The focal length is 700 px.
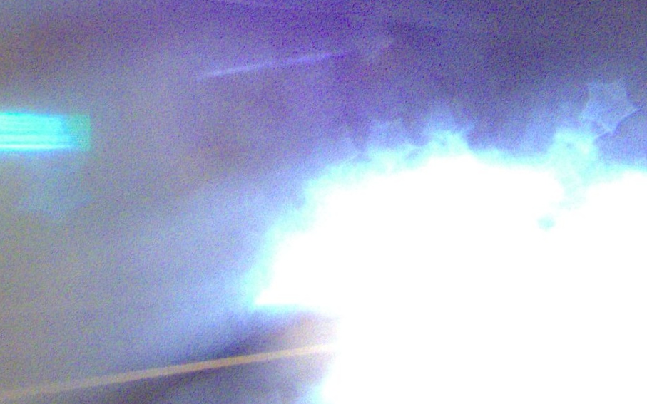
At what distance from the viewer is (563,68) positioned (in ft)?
27.4

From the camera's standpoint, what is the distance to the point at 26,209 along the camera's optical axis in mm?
5831

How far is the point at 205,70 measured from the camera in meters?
6.39

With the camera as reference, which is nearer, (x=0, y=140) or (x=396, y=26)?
(x=0, y=140)

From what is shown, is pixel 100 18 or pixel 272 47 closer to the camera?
pixel 100 18

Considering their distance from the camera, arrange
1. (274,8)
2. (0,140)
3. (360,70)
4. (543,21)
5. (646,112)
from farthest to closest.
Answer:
(646,112) → (543,21) → (360,70) → (274,8) → (0,140)

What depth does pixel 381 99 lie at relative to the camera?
23.8ft

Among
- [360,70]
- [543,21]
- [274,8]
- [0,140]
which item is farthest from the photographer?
[543,21]

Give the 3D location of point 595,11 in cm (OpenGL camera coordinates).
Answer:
(342, 229, -841)

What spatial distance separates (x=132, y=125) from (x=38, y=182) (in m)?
0.86

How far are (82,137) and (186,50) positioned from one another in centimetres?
116

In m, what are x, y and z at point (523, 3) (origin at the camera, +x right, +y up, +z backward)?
(2.32, 2.22, -7.87)

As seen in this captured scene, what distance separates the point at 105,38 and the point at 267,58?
1.47 m

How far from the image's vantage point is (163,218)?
6288mm

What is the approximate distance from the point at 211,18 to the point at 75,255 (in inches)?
89.5

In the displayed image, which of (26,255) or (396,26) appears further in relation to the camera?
(396,26)

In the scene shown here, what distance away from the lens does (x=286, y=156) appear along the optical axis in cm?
683

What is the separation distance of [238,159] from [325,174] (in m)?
0.91

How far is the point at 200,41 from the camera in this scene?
6.36m

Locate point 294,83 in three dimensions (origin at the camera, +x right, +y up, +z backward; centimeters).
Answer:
(-28, 111, -678)

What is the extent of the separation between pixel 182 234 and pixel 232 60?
159cm

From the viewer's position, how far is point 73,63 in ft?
19.4

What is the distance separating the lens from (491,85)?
784cm
